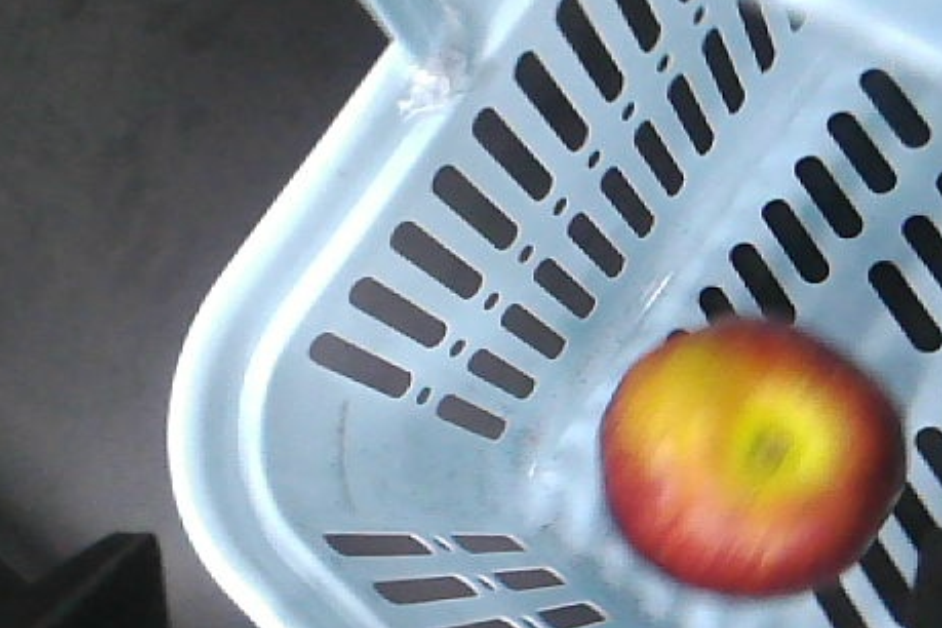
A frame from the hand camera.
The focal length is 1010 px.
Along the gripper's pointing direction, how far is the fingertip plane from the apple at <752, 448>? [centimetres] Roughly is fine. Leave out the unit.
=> 13
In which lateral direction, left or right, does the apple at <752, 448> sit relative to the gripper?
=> right
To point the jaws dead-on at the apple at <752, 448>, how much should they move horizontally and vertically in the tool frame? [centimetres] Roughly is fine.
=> right: 6; down: 4
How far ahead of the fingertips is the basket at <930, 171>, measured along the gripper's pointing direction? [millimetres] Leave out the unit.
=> 222
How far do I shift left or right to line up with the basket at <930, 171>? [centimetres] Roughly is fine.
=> right: 13
